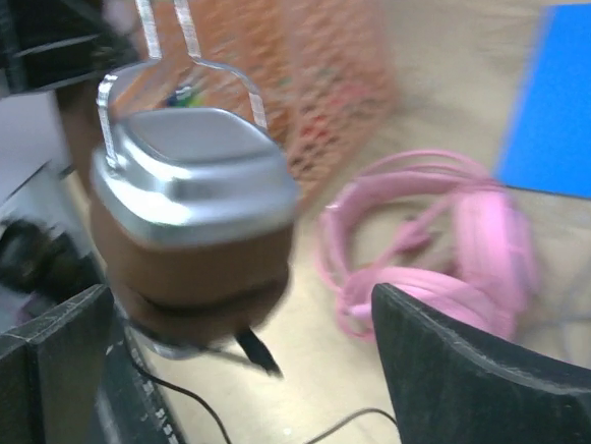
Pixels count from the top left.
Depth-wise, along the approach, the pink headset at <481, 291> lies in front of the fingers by 4 inches.
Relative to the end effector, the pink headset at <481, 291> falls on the right.
